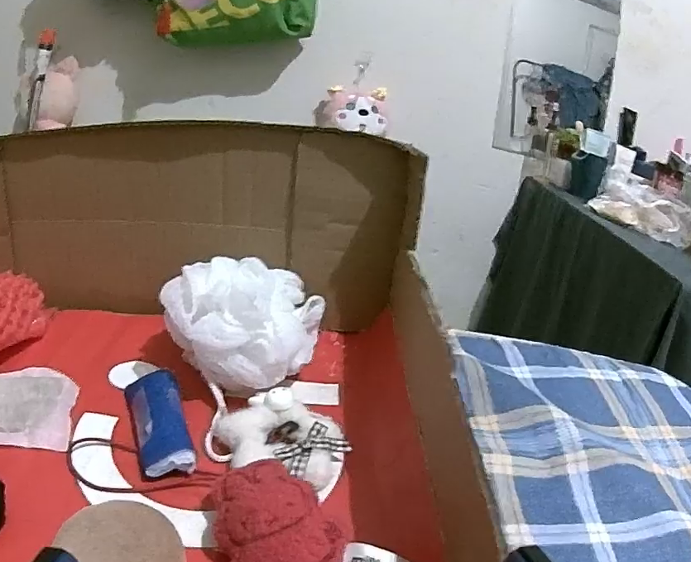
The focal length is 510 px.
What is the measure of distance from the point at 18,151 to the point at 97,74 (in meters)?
0.971

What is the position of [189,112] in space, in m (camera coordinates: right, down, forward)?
(-0.354, -0.422, 1.139)

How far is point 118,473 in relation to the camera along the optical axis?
0.661 ft

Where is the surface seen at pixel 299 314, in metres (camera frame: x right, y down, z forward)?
(-0.025, 0.019, 0.282)

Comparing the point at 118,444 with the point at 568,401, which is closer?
the point at 118,444

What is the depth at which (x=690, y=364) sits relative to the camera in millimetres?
622

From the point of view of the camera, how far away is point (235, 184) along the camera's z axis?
0.318 metres

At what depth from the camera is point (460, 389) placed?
0.177m

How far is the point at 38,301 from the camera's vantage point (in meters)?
0.294

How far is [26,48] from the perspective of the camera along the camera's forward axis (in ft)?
3.386

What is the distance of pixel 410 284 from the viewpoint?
0.906ft

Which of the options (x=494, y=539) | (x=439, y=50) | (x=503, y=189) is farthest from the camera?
(x=503, y=189)

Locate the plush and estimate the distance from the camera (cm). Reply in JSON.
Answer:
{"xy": [278, 543], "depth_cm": 14.8}

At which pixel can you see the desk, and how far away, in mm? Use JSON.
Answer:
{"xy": [618, 460], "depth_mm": 255}

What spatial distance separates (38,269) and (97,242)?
0.182 ft

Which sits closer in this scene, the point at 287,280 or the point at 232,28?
the point at 287,280

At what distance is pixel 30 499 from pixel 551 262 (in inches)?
40.13

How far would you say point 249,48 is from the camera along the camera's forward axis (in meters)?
1.092

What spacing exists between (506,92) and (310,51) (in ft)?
1.524
